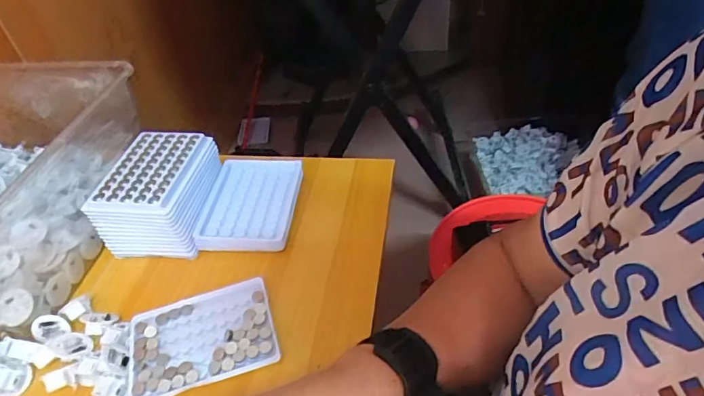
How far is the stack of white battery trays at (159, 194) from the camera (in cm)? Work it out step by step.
Opposite edges: (212, 138), (113, 254)
Real size ≈ 17.1 cm
Apparent size = √((212 - 113)² + (254 - 138)²) = 153 px
Focal length ≈ 470 px
Depth = focal length · real size / apparent size = 470 · 17.1 / 153 = 52.5 cm
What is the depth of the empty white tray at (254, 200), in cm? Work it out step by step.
Opposite edges: (199, 249), (301, 162)
Real size ≈ 15.5 cm
Apparent size = √((301 - 199)² + (249 - 162)²) = 134 px
Depth = focal length · real size / apparent size = 470 · 15.5 / 134 = 54.4 cm
